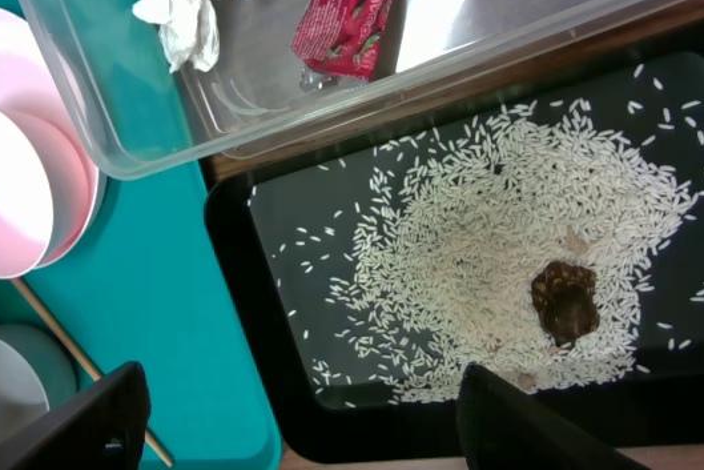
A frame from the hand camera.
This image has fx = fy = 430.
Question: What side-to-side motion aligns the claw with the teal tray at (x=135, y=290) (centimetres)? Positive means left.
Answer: 12.8

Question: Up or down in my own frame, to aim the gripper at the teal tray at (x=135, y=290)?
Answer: down

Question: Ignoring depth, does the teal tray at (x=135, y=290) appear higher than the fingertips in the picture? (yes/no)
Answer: yes

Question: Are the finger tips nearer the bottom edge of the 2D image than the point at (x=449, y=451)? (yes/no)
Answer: no

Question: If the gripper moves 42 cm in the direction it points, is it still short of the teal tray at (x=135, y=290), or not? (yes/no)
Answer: no

